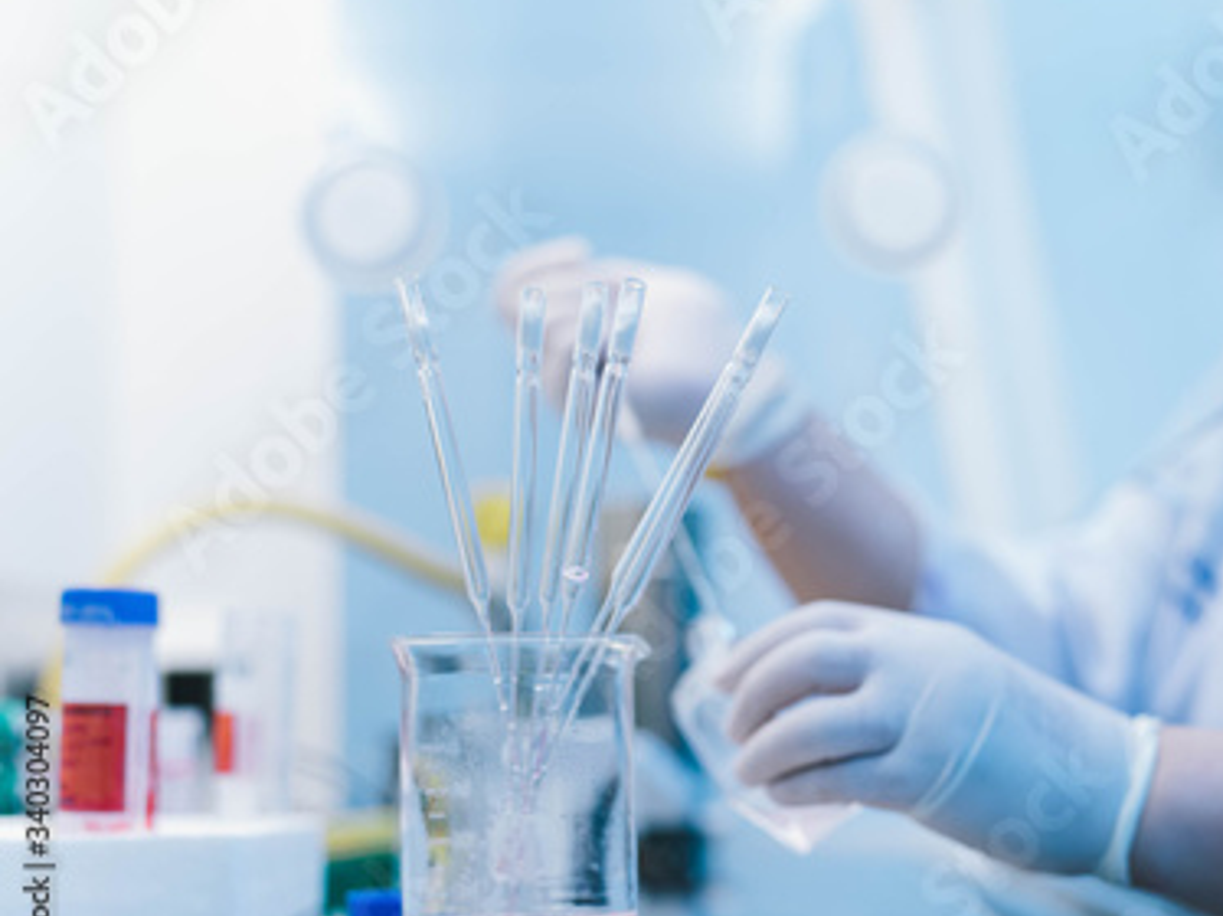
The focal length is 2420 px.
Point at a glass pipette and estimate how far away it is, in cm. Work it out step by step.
Location: (665, 511)
Edge pixels: (534, 780), (776, 296)
Apparent span = sqrt((776 - 534)^2 + (780 - 296)^2) = 541 px
True span ≈ 17.7 cm
Distance from the camera = focal length * true span / apparent span = 2420 * 17.7 / 541 = 79.2 cm
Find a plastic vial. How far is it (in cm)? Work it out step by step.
Location: (109, 708)
Edge pixels: (106, 829), (109, 590)
Apparent span = sqrt((109 - 106)^2 + (829 - 590)^2) = 239 px
True span ≈ 8.7 cm
Distance from the camera = focal length * true span / apparent span = 2420 * 8.7 / 239 = 88.1 cm
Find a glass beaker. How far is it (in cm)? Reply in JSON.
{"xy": [515, 799], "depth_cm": 76.9}
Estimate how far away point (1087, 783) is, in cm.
86.0
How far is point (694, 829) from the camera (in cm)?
131.7
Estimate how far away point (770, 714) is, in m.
0.856
